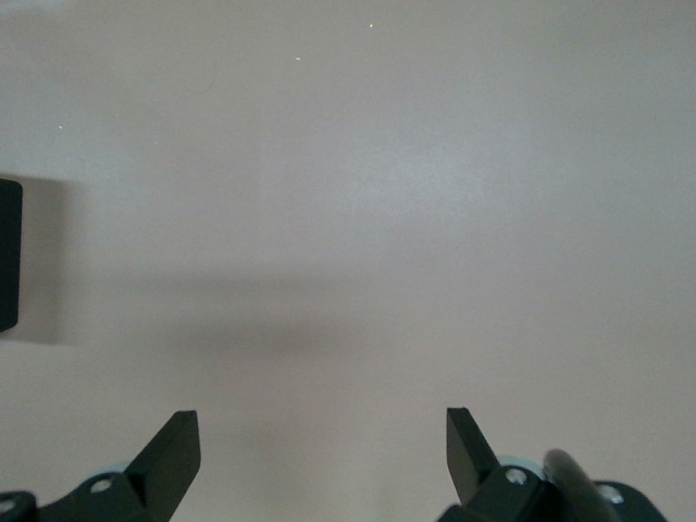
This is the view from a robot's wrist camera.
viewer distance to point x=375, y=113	608 mm
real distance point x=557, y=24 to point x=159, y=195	626 mm
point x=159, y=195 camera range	624 mm
